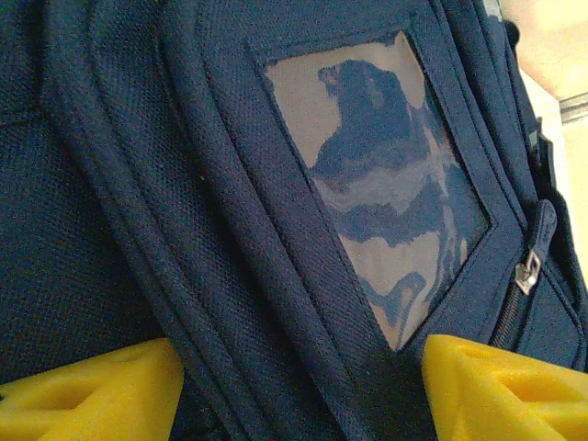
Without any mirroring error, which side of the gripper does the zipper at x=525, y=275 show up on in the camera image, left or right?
right

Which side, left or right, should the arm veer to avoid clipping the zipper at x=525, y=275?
left

